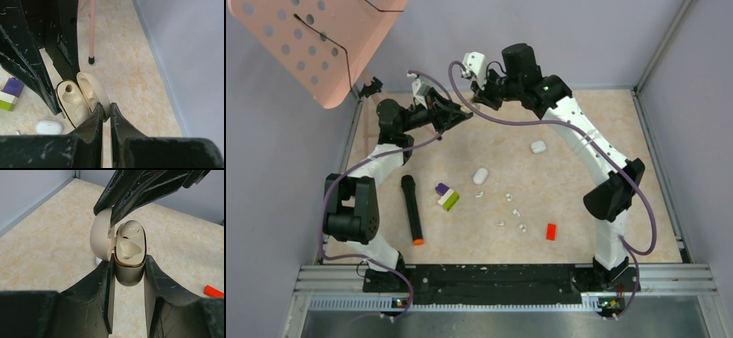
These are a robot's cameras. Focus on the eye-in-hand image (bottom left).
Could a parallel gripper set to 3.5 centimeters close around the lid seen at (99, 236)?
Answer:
Yes
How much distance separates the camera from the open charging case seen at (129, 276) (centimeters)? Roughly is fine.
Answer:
12 centimeters from the camera.
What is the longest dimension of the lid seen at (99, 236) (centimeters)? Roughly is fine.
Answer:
That's around 4 centimeters.
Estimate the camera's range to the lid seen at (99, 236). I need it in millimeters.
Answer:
About 120 millimeters from the camera.
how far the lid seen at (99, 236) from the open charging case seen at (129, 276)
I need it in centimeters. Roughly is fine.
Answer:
approx 3 centimeters
